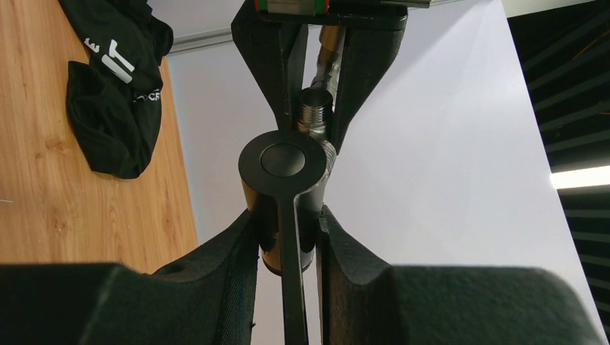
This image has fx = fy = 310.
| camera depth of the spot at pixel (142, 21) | 0.55 m |
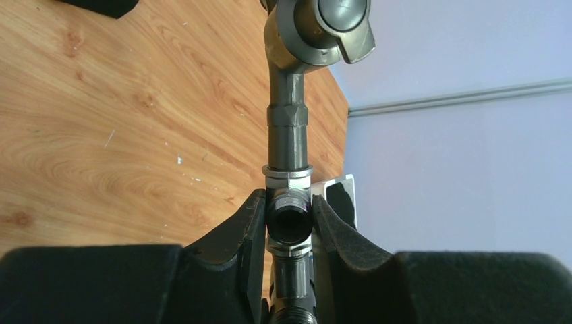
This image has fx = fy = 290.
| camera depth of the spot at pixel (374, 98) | 1.03 m |
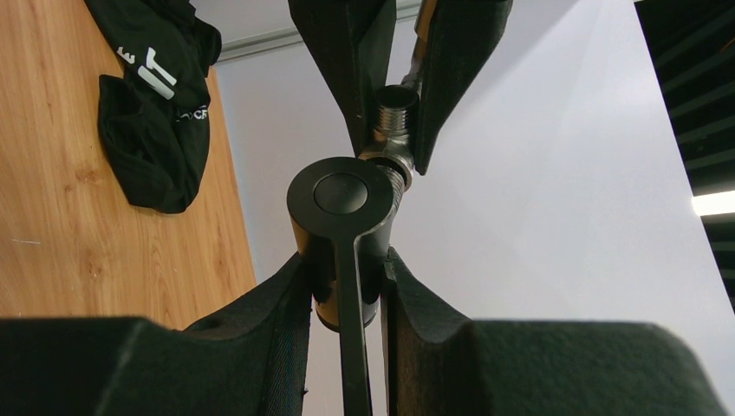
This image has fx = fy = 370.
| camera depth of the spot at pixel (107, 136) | 0.38 m |
